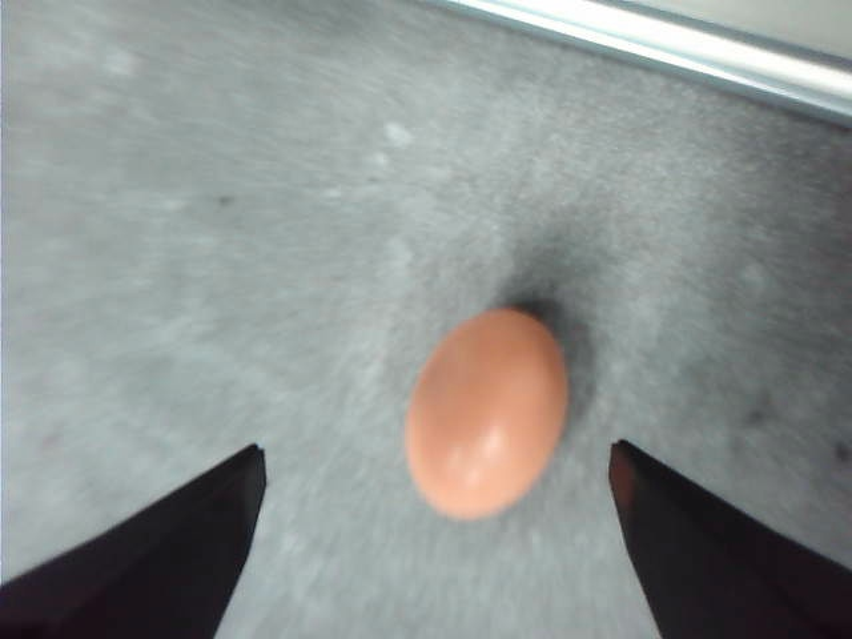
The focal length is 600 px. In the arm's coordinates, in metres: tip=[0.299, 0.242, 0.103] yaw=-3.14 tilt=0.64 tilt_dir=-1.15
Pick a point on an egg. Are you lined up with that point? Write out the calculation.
Egg: at (489, 414)
Spot straight below the gripper: (478, 458)
Error right in the image ≈ 0.003 m
Error up in the image ≈ 0.012 m
Image right, in the arm's axes = (cos(yaw), sin(yaw)) = (cos(-3.14), sin(-3.14)) = (-1.000, -0.002)
Image up, in the arm's axes = (-sin(yaw), cos(yaw)) = (0.002, -1.000)
Move = error right × image right + error up × image up = 0.003 × (-1.000, -0.002) + 0.012 × (0.002, -1.000) = (-0.003, -0.012) m
Goal = tip + move = (0.299, 0.242) + (-0.003, -0.012) = (0.296, 0.230) m
Distance to move = √((-0.003)² + (-0.012)²) = 0.012 m
Lined up (within 0.02 m)? 0.012 < 0.02, so yes
